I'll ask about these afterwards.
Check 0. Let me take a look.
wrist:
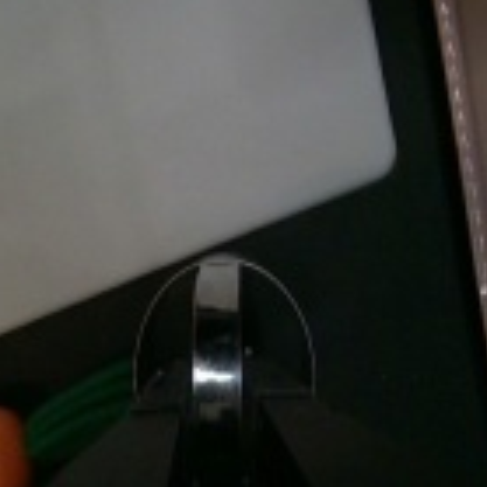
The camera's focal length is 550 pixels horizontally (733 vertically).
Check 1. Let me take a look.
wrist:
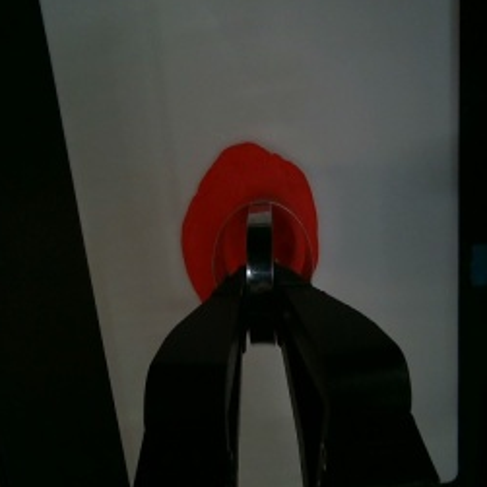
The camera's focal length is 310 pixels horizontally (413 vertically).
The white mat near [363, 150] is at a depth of 0.198m.
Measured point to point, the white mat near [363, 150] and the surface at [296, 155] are 0.044m apart.
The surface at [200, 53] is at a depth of 0.190m.
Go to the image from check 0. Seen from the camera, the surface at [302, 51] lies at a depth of 0.227m.
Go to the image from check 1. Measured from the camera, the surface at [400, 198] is 0.202m away.
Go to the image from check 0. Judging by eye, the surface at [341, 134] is 0.229m from the camera.
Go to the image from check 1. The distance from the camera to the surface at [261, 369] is 0.214m.
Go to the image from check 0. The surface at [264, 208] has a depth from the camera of 0.229m.
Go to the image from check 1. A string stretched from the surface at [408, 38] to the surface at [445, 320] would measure 0.145m.
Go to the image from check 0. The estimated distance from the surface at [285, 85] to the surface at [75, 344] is 0.125m.
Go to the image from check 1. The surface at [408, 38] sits 0.188m from the camera.
